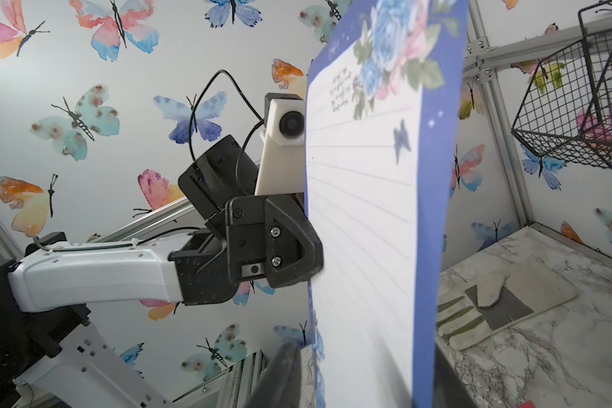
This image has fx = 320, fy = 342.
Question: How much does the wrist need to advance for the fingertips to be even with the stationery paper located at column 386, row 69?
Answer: 1.2 in from the fingertips.

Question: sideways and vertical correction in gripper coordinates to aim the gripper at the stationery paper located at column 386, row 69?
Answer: You'd move 0.4 in right and 2.9 in up.

